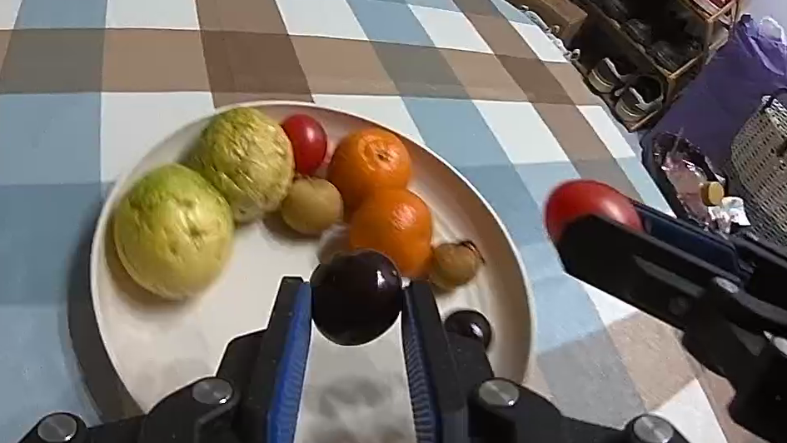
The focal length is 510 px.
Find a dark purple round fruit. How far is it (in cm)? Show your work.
Location: (357, 290)
Endpoints: (355, 252), (358, 344)
Span in the image = √((358 - 355)² + (344 - 252)²) = 92 px
Actual span ≈ 2.8 cm
Depth = focal length × actual span / span in the image = 510 × 2.8 / 92 = 15.5 cm
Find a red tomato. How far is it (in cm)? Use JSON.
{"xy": [575, 199], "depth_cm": 18.8}
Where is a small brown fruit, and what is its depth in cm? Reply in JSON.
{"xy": [454, 267], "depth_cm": 27.7}
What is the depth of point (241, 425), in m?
0.075
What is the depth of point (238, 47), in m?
0.389
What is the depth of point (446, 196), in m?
0.324
